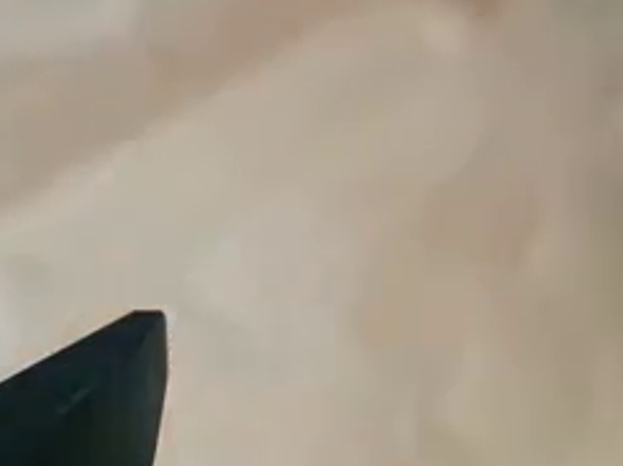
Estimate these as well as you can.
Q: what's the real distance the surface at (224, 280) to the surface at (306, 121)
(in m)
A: around 0.117 meters
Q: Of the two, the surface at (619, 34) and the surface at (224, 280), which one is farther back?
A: the surface at (619, 34)
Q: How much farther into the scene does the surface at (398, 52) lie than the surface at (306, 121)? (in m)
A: around 0.089 meters
